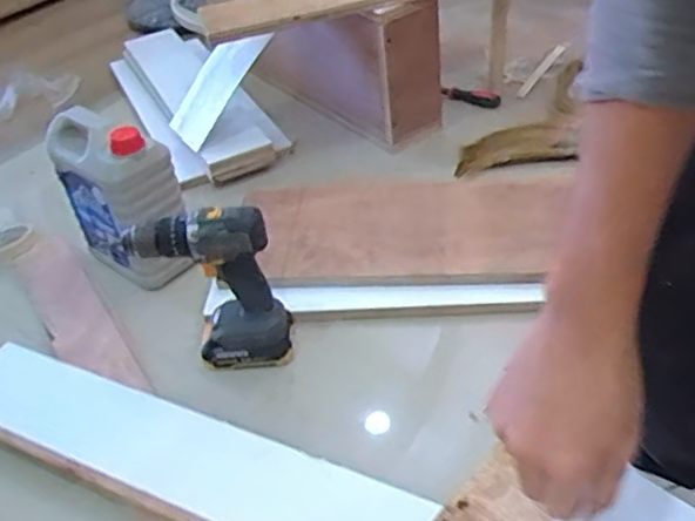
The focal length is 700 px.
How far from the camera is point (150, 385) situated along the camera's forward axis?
89.3 cm

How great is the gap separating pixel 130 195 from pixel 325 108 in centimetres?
55.3

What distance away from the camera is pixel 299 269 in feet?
3.20

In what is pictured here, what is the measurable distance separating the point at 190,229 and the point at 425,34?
60.6 cm

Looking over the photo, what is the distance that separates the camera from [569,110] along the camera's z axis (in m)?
1.25

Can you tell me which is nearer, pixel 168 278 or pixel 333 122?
pixel 168 278

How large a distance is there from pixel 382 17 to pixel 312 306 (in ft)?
1.61

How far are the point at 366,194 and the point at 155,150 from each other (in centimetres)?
33.7

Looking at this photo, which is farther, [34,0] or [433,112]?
[34,0]

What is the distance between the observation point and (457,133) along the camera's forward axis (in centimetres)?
132.4

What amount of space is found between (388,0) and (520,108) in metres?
0.38

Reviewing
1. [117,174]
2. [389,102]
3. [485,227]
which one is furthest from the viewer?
[389,102]

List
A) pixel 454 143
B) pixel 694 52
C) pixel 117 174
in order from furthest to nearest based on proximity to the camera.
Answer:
pixel 454 143, pixel 117 174, pixel 694 52

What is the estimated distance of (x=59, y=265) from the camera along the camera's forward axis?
3.622 ft

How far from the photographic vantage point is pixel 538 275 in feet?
3.08

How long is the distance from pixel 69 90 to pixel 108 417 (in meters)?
1.24

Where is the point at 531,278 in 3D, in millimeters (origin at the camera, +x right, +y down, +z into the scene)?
(246, 24, 936)

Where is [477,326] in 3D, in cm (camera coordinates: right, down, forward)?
(17.3, 8.8, 93.1)

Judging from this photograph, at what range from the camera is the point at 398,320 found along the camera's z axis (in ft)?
3.08

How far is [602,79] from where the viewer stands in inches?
13.85

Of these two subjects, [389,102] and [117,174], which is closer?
[117,174]

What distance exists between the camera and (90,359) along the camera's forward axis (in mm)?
929

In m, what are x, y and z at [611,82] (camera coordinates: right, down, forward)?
(0.131, -0.088, 0.346)
